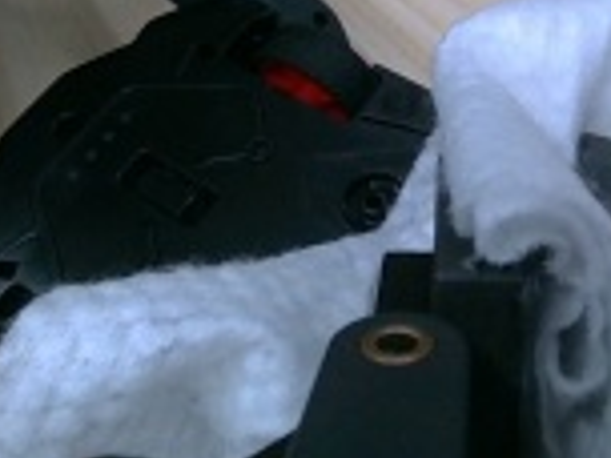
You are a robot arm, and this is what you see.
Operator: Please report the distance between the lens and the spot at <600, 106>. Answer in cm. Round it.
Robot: Approx. 9 cm.
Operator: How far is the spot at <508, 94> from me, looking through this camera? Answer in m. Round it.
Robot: Approx. 0.09 m.
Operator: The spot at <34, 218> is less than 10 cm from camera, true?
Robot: Nope.
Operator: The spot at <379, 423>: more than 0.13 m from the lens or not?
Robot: Nope.
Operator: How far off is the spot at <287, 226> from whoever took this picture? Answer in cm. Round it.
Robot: Approx. 10 cm.
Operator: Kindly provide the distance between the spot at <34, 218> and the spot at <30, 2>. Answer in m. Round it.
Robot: Approx. 0.09 m.
